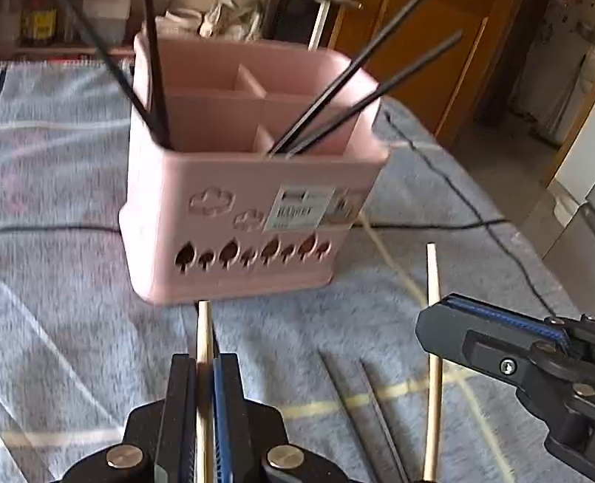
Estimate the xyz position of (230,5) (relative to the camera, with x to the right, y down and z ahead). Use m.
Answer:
(-0.187, -0.771, 1.330)

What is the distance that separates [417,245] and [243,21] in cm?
135.6

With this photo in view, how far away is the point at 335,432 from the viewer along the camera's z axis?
0.810 feet

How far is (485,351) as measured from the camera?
0.14 m

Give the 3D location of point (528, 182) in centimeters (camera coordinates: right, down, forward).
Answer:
(150.9, -37.8, 265.6)

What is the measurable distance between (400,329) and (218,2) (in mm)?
1357

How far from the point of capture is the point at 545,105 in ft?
10.98

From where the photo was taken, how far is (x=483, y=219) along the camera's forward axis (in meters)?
0.48

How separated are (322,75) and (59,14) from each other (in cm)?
133.5

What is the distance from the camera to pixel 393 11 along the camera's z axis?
1.42m

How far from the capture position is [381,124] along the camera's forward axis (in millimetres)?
589

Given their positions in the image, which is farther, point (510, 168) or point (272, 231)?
point (510, 168)

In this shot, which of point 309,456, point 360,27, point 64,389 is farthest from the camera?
point 360,27

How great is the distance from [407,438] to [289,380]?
8.4 centimetres

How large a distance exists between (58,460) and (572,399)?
21.4 centimetres

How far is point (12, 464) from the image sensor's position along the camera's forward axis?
0.17m

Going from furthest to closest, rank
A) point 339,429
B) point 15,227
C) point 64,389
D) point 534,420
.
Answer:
point 534,420 → point 15,227 → point 339,429 → point 64,389

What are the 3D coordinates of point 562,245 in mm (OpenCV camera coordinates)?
(656, 6, 976)

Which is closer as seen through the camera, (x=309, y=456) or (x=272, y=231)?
(x=309, y=456)

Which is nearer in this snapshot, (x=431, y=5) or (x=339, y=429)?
(x=339, y=429)

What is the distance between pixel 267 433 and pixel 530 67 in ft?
12.25

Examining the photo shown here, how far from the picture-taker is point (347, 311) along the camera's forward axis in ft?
1.05

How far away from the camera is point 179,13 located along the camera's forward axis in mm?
1426
